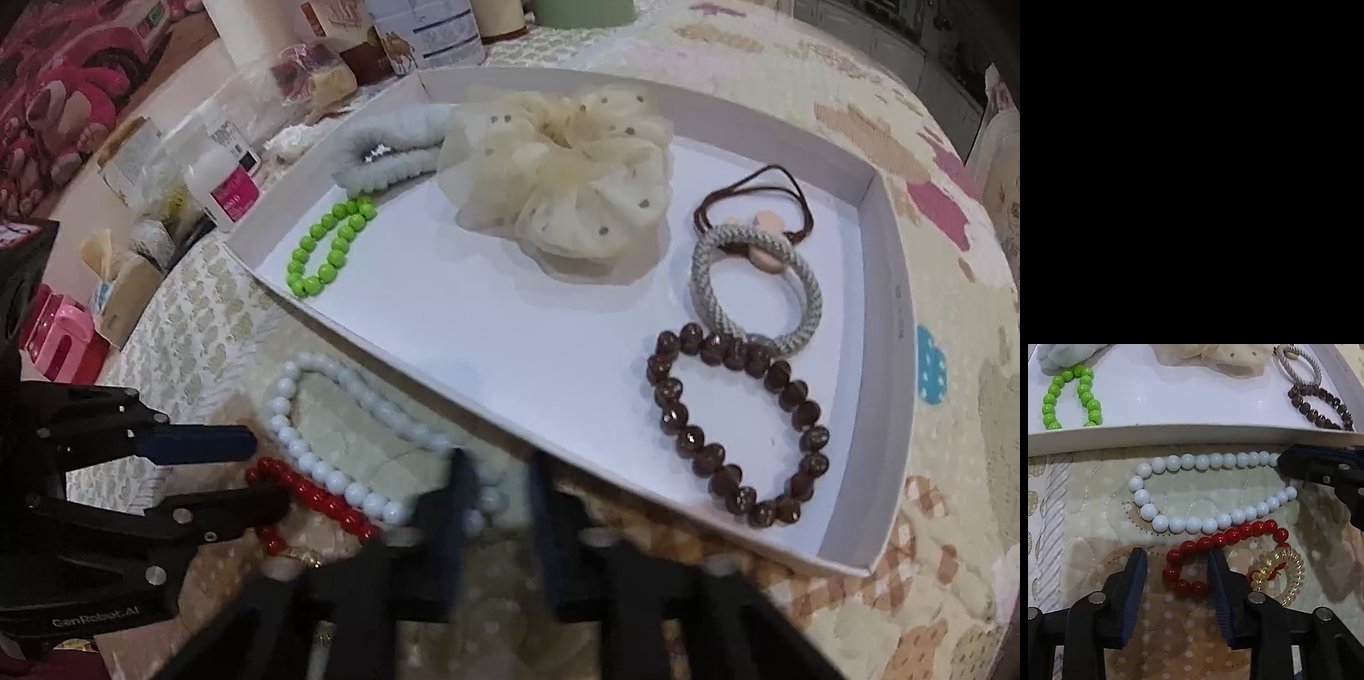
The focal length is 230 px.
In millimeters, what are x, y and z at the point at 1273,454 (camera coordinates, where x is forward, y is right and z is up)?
(156, 56, 41)

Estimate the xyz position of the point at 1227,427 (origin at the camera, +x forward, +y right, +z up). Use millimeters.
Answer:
(123, 18, 47)

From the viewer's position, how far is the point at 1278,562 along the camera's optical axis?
132mm

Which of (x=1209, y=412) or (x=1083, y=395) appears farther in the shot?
(x=1209, y=412)

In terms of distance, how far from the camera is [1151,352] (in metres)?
0.158

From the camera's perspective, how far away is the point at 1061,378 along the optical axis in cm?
12.9

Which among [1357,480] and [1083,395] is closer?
[1357,480]

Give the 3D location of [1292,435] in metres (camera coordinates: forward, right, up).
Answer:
(0.140, 0.066, 0.051)

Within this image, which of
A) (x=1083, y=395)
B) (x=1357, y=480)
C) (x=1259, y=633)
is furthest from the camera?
(x=1083, y=395)

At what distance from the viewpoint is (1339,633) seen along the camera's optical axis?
5.9 cm

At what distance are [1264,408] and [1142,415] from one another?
3.80 inches

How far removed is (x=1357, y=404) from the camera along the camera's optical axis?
0.607 ft

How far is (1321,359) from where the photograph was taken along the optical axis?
0.693ft

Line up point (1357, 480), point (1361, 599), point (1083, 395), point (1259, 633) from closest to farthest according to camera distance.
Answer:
1. point (1259, 633)
2. point (1357, 480)
3. point (1083, 395)
4. point (1361, 599)

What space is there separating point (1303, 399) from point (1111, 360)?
0.177 meters

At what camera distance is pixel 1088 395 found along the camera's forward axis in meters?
0.130

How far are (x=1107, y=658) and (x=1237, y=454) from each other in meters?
0.155

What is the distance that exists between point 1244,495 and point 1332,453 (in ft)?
0.223

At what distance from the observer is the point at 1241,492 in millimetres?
148

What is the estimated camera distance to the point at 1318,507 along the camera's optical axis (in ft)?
0.523

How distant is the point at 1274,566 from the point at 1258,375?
0.530ft

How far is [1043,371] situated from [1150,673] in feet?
0.788
